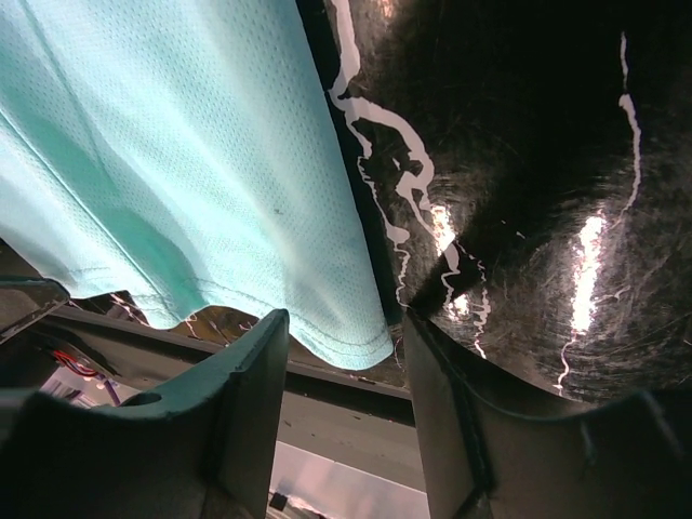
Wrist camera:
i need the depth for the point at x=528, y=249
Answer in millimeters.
106
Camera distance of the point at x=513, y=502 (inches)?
2.3
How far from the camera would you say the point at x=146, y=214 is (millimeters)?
149
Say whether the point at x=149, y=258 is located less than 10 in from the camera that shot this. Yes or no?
yes
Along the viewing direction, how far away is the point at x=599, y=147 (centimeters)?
8.0
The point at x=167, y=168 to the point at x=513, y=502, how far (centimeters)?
12.4
